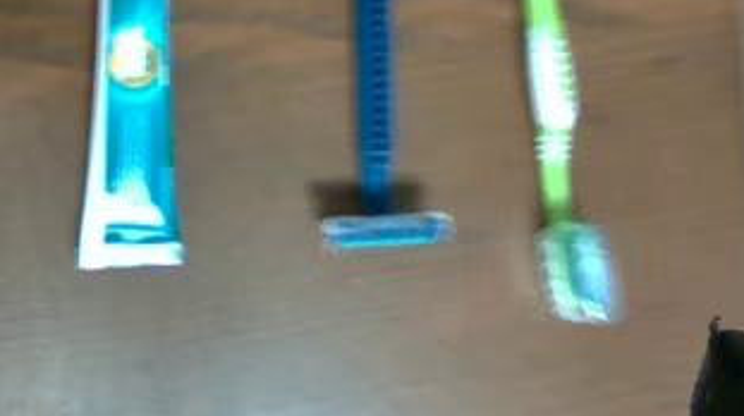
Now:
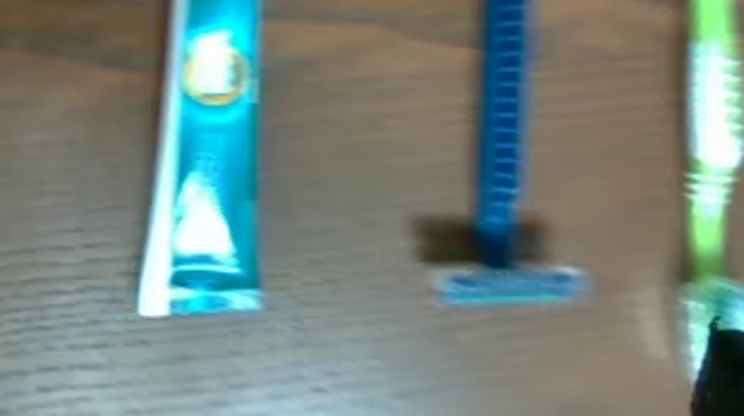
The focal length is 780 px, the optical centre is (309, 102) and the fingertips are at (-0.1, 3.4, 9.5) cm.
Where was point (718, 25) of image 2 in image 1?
[547, 13]
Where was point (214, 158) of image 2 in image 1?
[137, 131]
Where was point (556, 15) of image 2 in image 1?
[415, 12]
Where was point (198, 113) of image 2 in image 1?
[122, 94]
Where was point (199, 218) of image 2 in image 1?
[127, 183]
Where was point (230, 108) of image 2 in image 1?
[149, 89]
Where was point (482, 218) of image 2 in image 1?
[365, 178]
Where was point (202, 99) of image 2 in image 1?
[125, 82]
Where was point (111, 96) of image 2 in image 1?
[51, 88]
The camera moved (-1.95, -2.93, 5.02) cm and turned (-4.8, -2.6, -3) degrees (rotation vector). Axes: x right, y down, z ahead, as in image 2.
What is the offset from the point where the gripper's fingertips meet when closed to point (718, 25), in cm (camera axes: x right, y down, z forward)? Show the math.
Same point in image 1: (547, 13)
Lens distortion: small
Corrected for the turn = (547, 13) rotated by (4.8, 2.6, 3) degrees = (596, -42)
Disparity in x = 596 - 718 = -122 px
Pixels from centre = 596 - 309 = 287 px
Depth = (focal length × move right - pixels from centre × move ahead) / disparity = (780 × (-1.95) - 287 × 5.02) / (-122) = (-1521 - 1440.74) / (-122) = -2961.74 / (-122) = 24.3 cm
Right of the camera ≈ 12.9 cm
Down from the camera ≈ -2.4 cm
Offset = (right, down, depth) - fingertips = (12.9, -2.4, 24.3) - (-0.1, 3.4, 9.5) = (13.0, -5.8, 14.8) cm
Between the fingers? no
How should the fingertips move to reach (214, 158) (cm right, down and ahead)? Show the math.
Same point in image 1: (137, 131)
Lens distortion: small
Corrected for the turn = (137, 131) rotated by (4.8, 2.6, 3) degrees = (174, 58)
Disparity in y = 58 - 158 = -100 px
Pixels from centre = 58 - 102 = -44 px
Depth = (focal length × move down - pixels from centre × move ahead) / disparity = (780 × (-2.93) - (-44) × 5.02) / (-100) = (-2285.4 - (-220.88)) / (-100) = -2064.52 / (-100) = 20.6 cm
Right of the camera = (x - centre x) × depth / focal length = (214 - 309) × 20.6 / 780 = -2.5 cm
Down from the camera = (y - centre y) × depth / focal length = (158 - 102) × 20.6 / 780 = 1.5 cm
Offset = (right, down, depth) - fingertips = (-2.5, 1.5, 20.6) - (-0.1, 3.4, 9.5) = (-2.4, -1.9, 11.1) cm
Between the fingers? no
